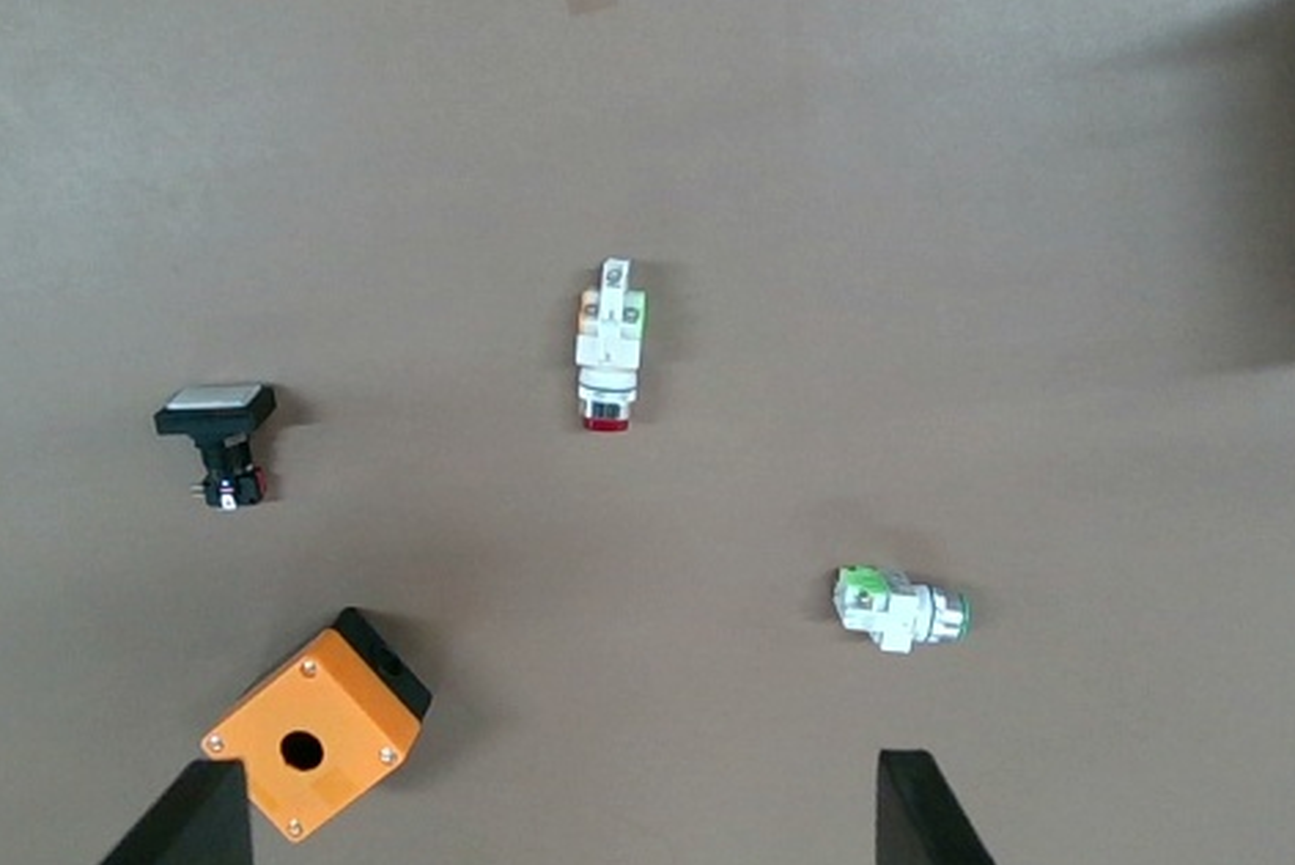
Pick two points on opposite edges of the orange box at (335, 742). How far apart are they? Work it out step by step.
Actual span ≈ 7.3 cm
Opposite edges: (274, 673), (372, 784)
Span in the image = √((372 - 274)² + (784 - 673)²) = 148 px
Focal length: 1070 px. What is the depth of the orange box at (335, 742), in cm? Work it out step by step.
Distance = focal length · actual span / span in the image = 1070 · 7.3 / 148 = 52.8 cm
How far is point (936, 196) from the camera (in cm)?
51.5
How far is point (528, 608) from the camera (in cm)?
56.6
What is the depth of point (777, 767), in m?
0.576
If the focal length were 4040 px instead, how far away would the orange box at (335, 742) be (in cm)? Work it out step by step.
Distance = focal length · actual span / span in the image = 4040 · 7.3 / 148 = 199.3 cm
